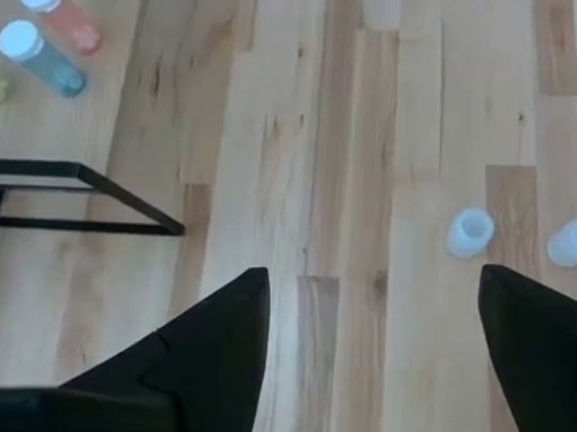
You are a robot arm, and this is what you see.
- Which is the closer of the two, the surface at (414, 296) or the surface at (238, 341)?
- The surface at (238, 341).
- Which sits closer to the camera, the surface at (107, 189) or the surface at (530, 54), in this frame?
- The surface at (107, 189).
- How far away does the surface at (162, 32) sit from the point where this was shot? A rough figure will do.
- 57 cm.
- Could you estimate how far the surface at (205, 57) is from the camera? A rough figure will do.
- 56 cm.
